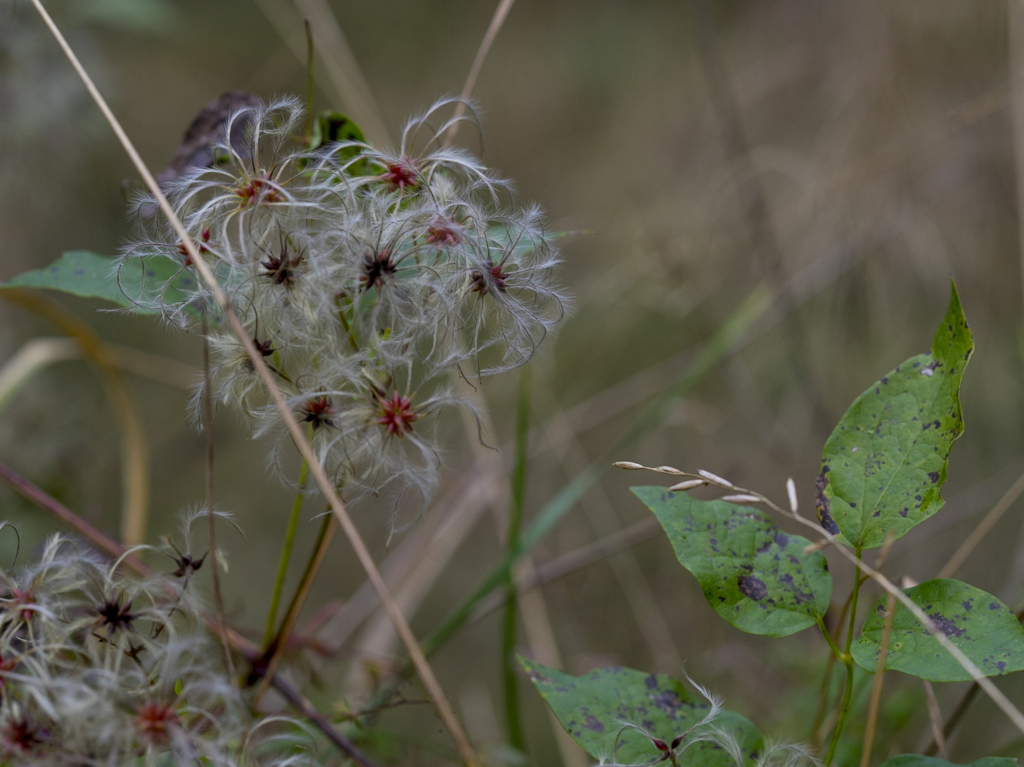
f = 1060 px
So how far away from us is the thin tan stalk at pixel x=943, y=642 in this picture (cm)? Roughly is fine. 17 cm.
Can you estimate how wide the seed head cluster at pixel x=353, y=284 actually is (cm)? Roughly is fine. My estimate is 8 cm.
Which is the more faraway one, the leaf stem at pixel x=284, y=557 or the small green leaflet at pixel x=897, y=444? The leaf stem lies farther out.
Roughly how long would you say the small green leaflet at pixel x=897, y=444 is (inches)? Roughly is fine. It measures roughly 2 in.
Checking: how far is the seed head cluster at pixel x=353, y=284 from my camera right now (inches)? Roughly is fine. The camera is 7 in from the seed head cluster at pixel x=353, y=284.
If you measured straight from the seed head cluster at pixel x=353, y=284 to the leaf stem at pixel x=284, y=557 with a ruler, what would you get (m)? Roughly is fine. 0.06 m
